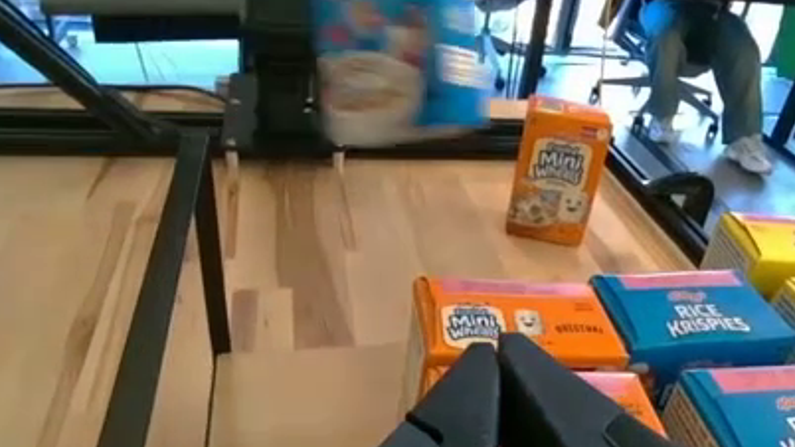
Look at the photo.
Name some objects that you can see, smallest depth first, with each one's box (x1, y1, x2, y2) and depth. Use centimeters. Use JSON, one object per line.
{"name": "cardboard box", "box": [403, 277, 629, 409], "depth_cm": 23.4}
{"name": "yellow cereal box", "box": [506, 97, 611, 245], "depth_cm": 55.2}

